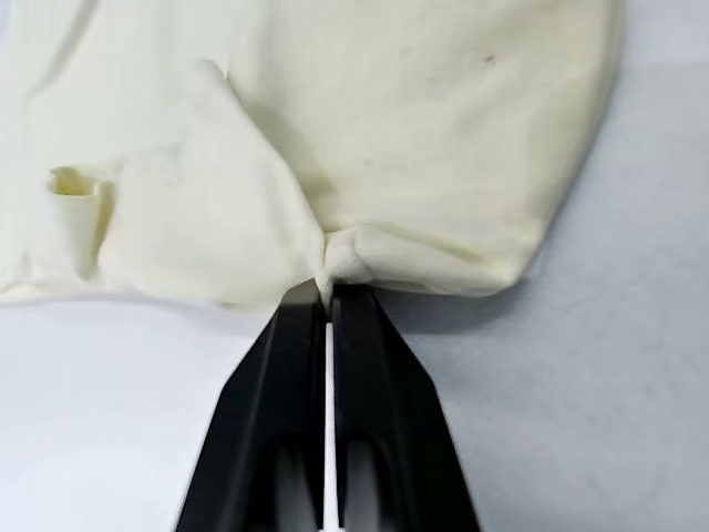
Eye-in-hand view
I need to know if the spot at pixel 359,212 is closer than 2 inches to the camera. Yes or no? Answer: No.
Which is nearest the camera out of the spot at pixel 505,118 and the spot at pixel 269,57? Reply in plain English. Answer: Of the two, the spot at pixel 505,118 and the spot at pixel 269,57, the one nearest the camera is the spot at pixel 505,118.
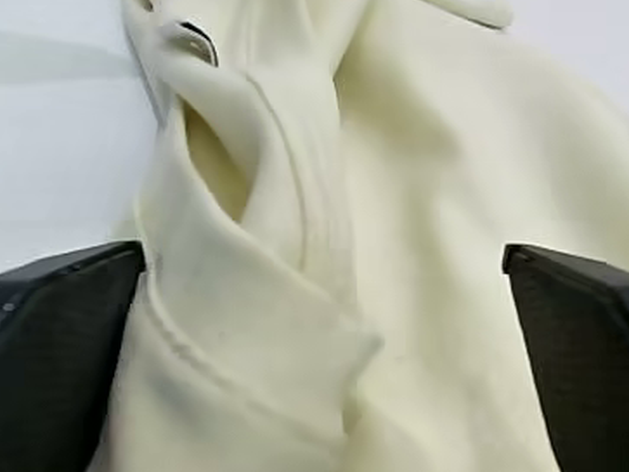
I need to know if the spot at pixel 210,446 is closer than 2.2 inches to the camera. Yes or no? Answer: No.
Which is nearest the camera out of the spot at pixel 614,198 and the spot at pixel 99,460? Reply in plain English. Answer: Of the two, the spot at pixel 614,198 and the spot at pixel 99,460, the one nearest the camera is the spot at pixel 99,460.
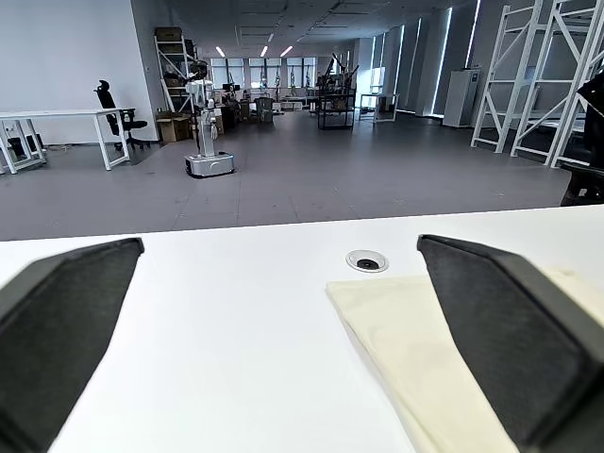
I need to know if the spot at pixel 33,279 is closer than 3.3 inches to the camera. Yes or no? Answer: Yes.
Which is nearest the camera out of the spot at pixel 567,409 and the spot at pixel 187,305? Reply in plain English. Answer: Of the two, the spot at pixel 567,409 and the spot at pixel 187,305, the one nearest the camera is the spot at pixel 567,409.
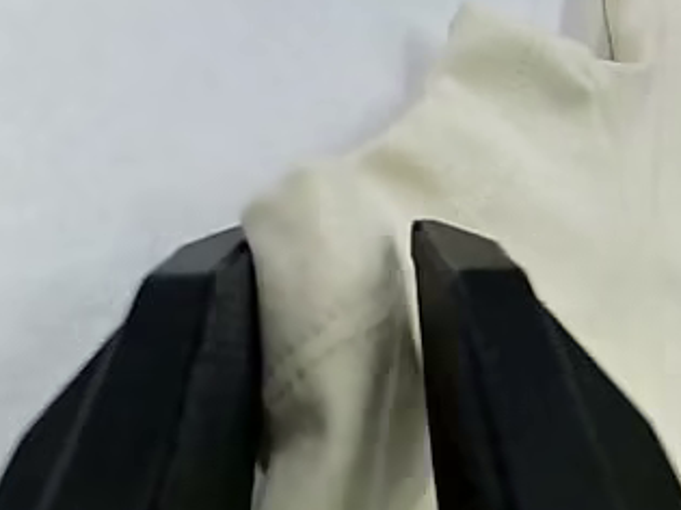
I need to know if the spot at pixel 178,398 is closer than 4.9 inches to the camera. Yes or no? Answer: Yes.
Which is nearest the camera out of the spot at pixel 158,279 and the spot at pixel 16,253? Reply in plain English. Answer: Of the two, the spot at pixel 158,279 and the spot at pixel 16,253, the one nearest the camera is the spot at pixel 158,279.
